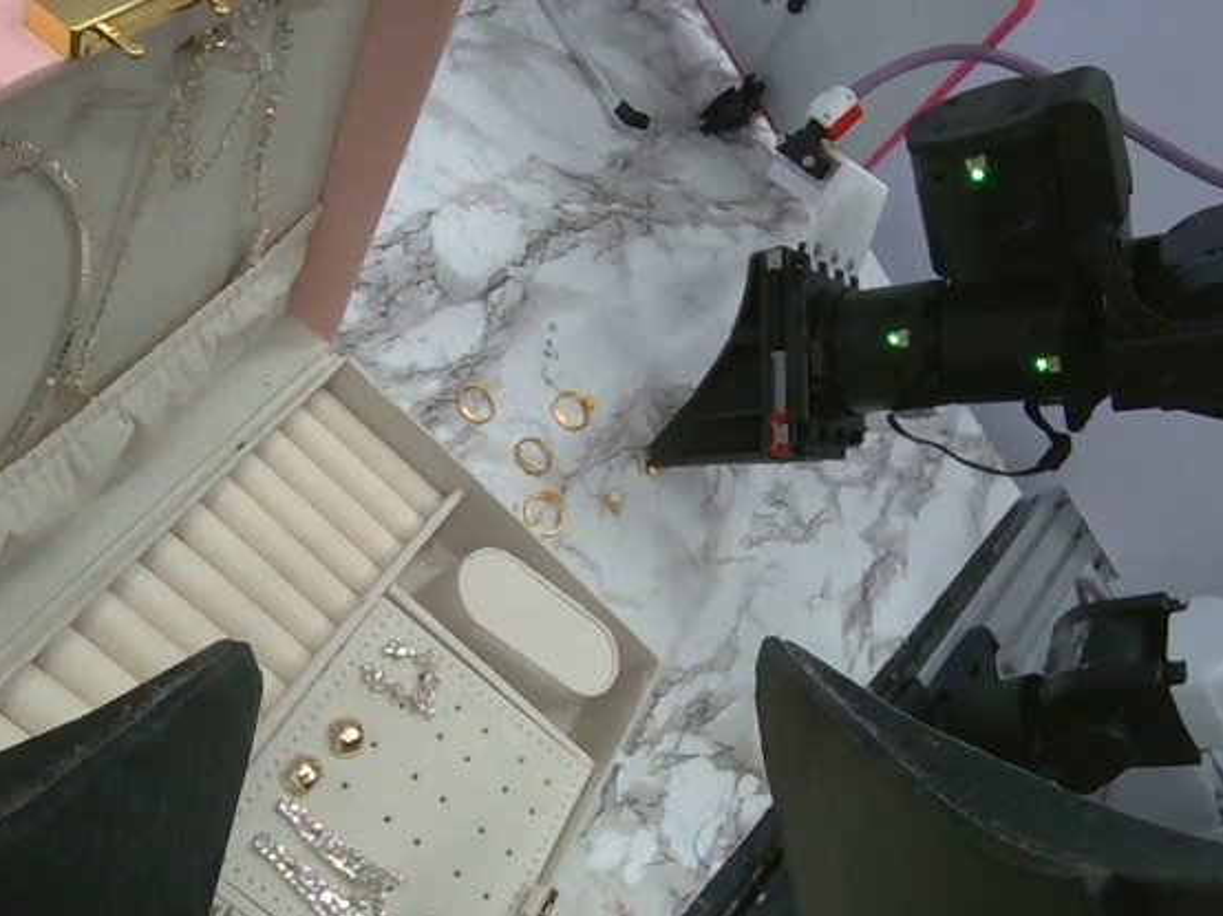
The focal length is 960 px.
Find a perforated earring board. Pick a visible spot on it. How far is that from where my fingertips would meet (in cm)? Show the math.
Where the fingertips would meet: at (503, 662), depth ~ 14.9 cm
Perforated earring board: at (453, 800), depth ~ 30.4 cm
Ahead = object depth - fingertip depth = 30.4 - 14.9 = 15.5 cm
Right of the fingertips ~ -2.4 cm
Down from the fingertips ~ 6.4 cm
Total distance = sqrt(ahead**2 + right**2 + down**2) = sqrt(15.5**2 + (-2.4)**2 + 6.4**2) = 16.9 cm
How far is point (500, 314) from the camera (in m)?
0.500
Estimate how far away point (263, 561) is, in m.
0.305
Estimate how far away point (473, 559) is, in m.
0.331
